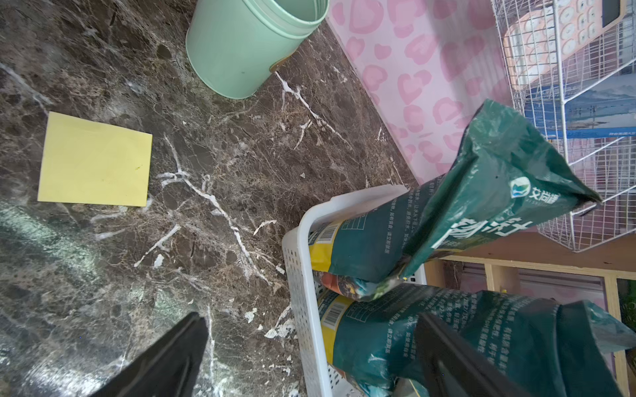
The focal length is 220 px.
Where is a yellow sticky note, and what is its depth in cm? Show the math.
Pixel: (96, 157)
Edge pixels: (91, 203), (100, 122)
Apparent span = √((100 - 91)² + (203 - 122)²) = 81 px
Real span ≈ 7.8 cm
Depth = focal length × real span / apparent span = 220 × 7.8 / 81 = 21.2 cm
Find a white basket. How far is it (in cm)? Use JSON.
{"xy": [325, 383], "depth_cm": 24.1}
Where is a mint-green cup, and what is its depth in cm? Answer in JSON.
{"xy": [243, 36], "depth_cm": 22.0}
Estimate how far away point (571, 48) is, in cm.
28.8
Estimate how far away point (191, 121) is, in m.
0.283
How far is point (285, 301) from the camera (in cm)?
34.4
